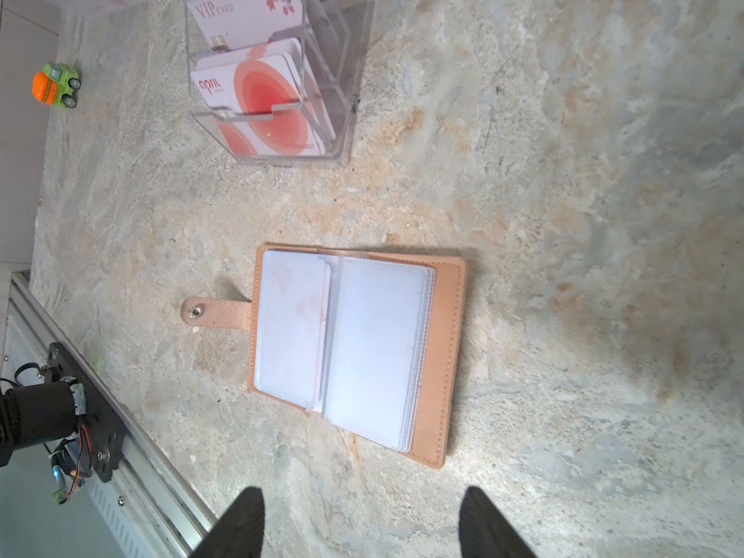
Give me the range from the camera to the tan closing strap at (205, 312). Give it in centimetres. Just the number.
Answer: 27.8
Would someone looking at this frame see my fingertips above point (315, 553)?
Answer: yes
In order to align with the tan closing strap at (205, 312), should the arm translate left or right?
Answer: left
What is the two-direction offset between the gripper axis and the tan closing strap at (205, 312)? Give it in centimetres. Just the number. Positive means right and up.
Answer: [-12.1, -4.4]
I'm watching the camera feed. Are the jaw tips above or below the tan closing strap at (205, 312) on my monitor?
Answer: below
